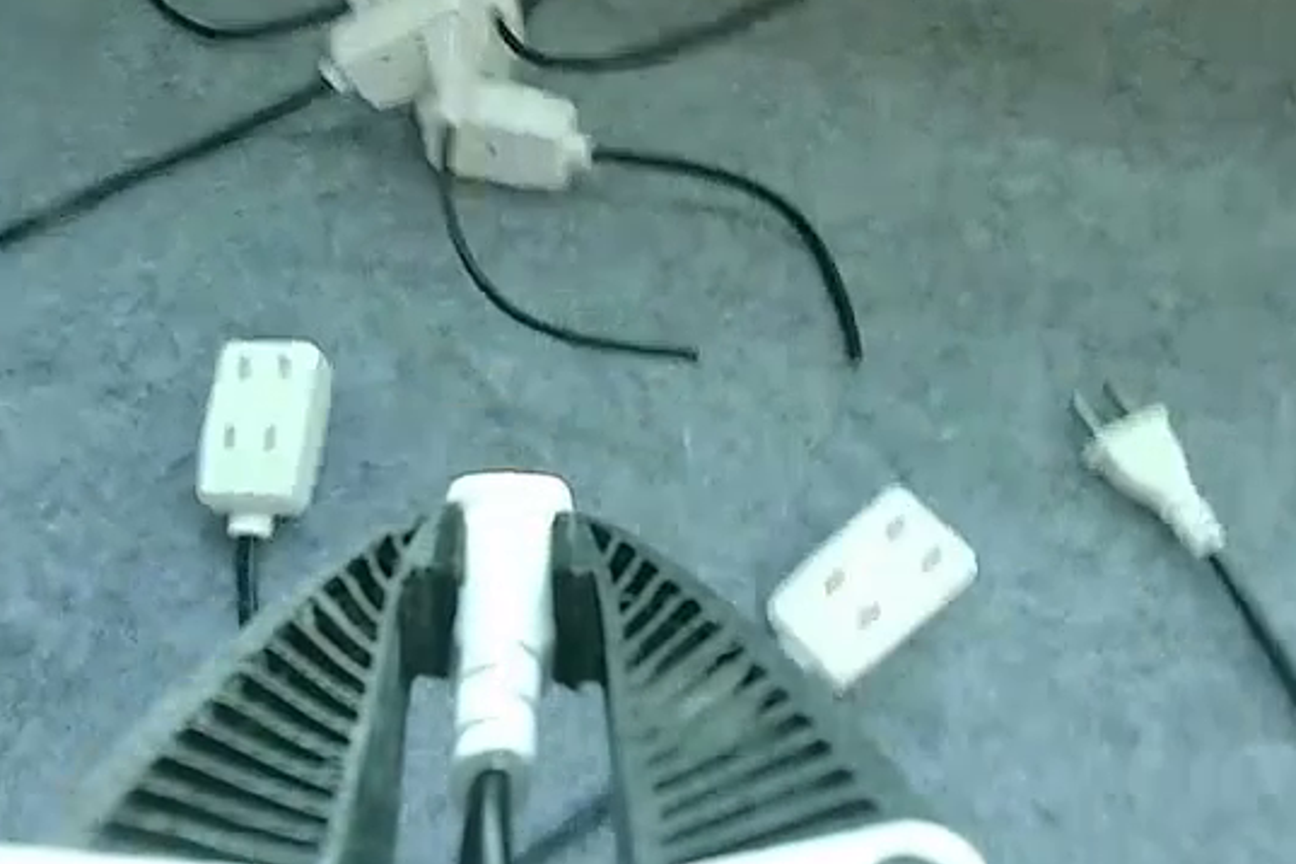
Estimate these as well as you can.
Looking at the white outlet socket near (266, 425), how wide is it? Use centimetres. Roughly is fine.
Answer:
The physical width of the white outlet socket near (266, 425) comes out to 3 cm.
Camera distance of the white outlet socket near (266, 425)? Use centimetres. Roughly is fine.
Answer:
The range from the camera to the white outlet socket near (266, 425) is 31 cm.
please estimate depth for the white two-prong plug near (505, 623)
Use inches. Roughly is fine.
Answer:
The range from the camera to the white two-prong plug near (505, 623) is 5 in.
